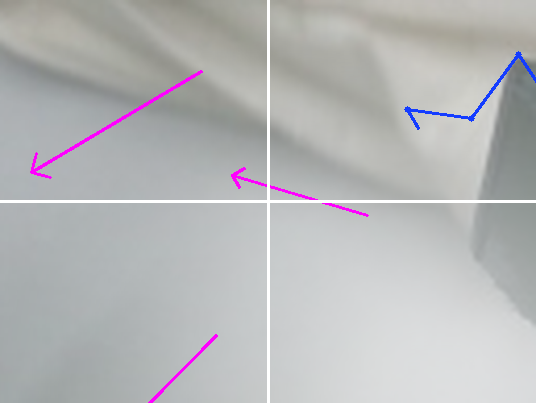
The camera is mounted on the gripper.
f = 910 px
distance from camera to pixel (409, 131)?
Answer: 5.6 inches
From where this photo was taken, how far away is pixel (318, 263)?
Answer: 5.4 inches
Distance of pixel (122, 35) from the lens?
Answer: 6.2 inches
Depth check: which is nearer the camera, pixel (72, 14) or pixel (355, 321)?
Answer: pixel (355, 321)
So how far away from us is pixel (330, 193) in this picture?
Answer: 5.7 inches
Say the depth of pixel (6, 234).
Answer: 5.5 inches
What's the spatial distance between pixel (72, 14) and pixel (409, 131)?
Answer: 2.5 inches
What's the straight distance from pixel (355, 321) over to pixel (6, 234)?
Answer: 2.1 inches
